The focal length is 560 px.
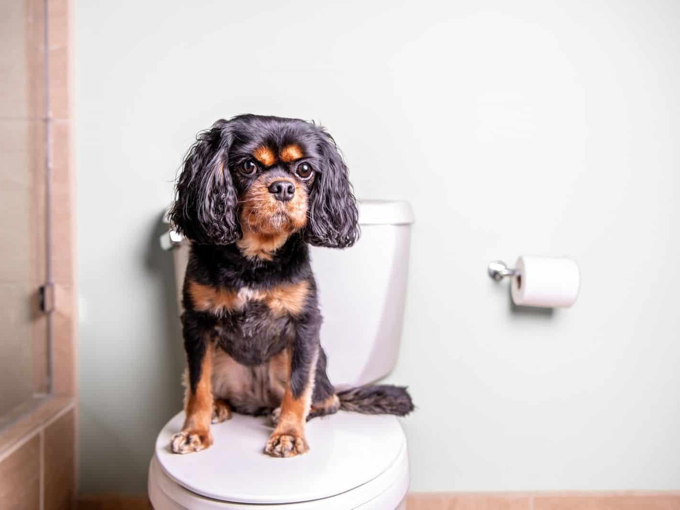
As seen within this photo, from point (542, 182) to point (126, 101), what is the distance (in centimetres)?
104

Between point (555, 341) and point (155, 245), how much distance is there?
3.42 feet

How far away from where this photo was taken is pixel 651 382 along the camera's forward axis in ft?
4.75

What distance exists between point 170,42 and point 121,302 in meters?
0.65

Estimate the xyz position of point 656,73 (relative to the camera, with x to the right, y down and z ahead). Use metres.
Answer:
(0.79, -0.45, 1.38)

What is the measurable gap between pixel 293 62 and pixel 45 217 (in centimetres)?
71

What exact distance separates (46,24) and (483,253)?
1.19 metres

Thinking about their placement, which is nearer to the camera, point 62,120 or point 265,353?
point 265,353

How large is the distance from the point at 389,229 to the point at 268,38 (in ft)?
1.83

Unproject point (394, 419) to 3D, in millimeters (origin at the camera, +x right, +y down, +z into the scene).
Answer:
(108, 328, 1110)

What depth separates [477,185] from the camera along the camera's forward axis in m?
1.39

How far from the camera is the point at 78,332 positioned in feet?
4.62

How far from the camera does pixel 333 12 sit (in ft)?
4.42

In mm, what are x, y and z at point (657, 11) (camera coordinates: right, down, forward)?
(785, -602, 1369)

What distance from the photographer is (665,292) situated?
1429mm

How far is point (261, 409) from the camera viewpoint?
1.14 m

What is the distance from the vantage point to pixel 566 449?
4.79 feet

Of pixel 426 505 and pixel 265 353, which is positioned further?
pixel 426 505

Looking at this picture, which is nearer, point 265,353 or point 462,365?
point 265,353

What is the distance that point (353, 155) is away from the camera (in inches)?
54.4

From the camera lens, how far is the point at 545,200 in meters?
1.40
